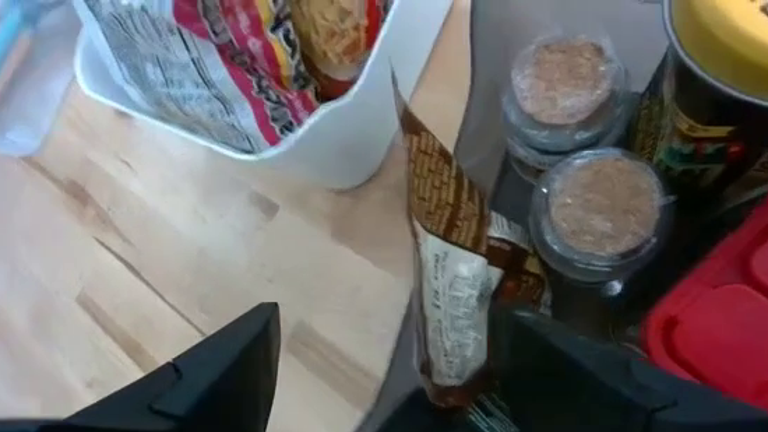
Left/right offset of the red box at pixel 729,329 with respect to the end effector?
right: 7.1 cm
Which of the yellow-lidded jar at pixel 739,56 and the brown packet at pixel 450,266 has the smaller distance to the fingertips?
the brown packet
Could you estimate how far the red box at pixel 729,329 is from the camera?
about 9.7 cm
